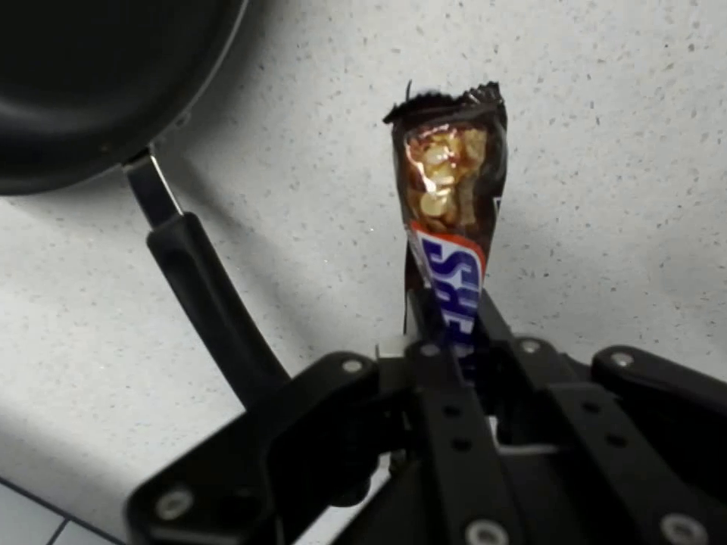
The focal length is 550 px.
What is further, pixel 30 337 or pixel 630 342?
pixel 30 337

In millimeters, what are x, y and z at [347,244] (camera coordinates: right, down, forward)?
(-9, -15, 304)

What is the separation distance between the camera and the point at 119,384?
37.0cm

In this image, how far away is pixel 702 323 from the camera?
0.983 ft

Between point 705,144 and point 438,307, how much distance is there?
190 mm

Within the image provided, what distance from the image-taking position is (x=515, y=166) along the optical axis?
274 mm

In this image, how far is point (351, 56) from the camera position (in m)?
0.260

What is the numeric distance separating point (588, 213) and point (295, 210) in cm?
15.1

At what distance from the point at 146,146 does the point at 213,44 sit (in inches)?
2.06

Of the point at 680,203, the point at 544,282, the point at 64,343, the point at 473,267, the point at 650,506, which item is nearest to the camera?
the point at 650,506

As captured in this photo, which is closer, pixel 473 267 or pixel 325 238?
pixel 473 267

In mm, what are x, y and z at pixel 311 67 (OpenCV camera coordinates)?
(-25, -99, 265)

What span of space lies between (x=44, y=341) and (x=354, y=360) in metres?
0.318

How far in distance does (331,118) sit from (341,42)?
0.036 metres

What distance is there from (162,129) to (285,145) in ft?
0.245

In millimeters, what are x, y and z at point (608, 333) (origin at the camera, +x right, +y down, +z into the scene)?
(135, 34, 309)

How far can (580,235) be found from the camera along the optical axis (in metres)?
0.286

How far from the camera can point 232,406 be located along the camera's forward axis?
367mm

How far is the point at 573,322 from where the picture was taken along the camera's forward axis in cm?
30.9

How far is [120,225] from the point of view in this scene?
12.43 inches

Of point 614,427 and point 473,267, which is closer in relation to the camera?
point 614,427

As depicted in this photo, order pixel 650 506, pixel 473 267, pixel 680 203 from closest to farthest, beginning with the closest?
pixel 650 506 < pixel 473 267 < pixel 680 203

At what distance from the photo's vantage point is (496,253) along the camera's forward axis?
0.296 metres
